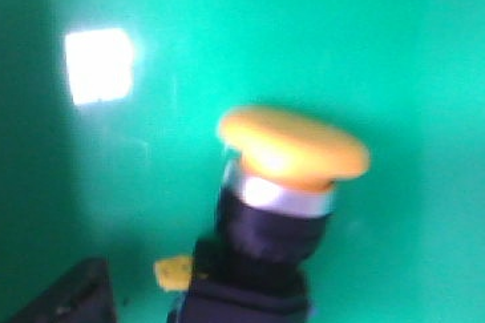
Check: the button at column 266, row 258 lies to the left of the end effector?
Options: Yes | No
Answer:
Yes
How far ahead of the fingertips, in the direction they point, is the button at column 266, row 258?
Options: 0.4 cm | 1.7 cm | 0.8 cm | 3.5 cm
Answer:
3.5 cm
